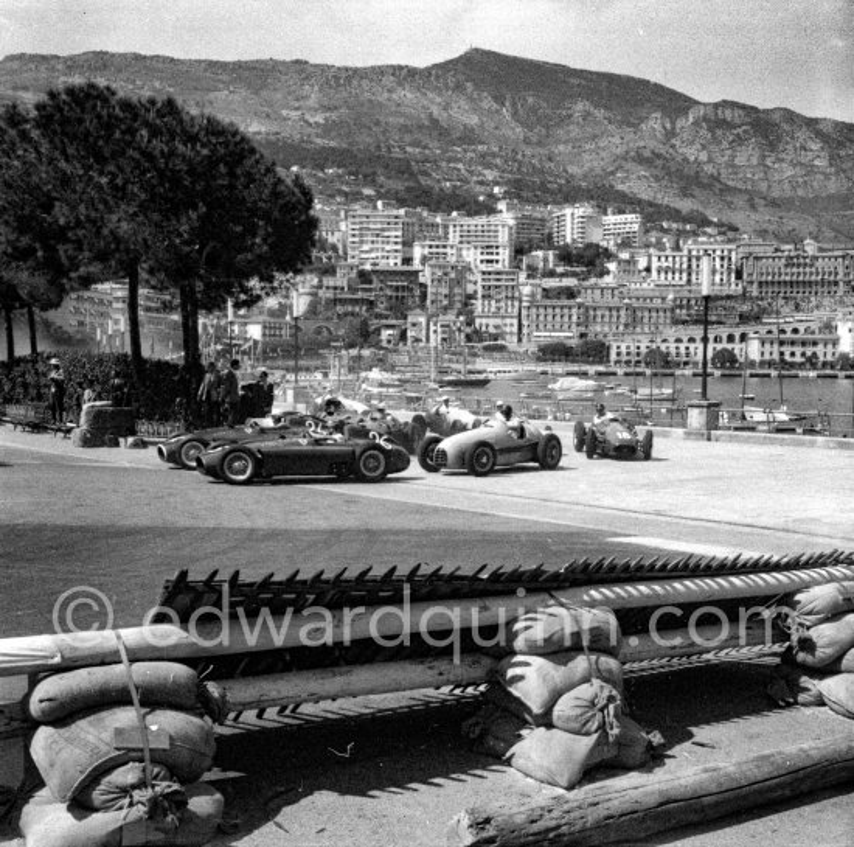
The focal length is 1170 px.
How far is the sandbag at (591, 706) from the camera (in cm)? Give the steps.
Edges: (550, 712), (623, 712)
Physical span ≈ 34.5 cm
Span in the image = 623 - 550 = 73 px
Distance = focal length · physical span / span in the image = 1170 · 34.5 / 73 = 552.9 cm
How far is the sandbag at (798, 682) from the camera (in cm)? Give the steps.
Edges: (766, 690), (819, 690)
Physical span ≈ 31.2 cm
Span in the image = 819 - 766 = 53 px
Distance = focal length · physical span / span in the image = 1170 · 31.2 / 53 = 688.8 cm
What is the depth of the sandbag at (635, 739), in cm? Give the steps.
Edges: (628, 715), (628, 769)
Physical span ≈ 25.8 cm
Span in the image = 769 - 715 = 54 px
Distance = focal length · physical span / span in the image = 1170 · 25.8 / 54 = 559.0 cm
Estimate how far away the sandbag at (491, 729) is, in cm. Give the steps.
Edges: (463, 722), (511, 754)
Physical span ≈ 28.9 cm
Span in the image = √((511 - 463)² + (754 - 722)²) = 58 px
Distance = focal length · physical span / span in the image = 1170 · 28.9 / 58 = 583.0 cm
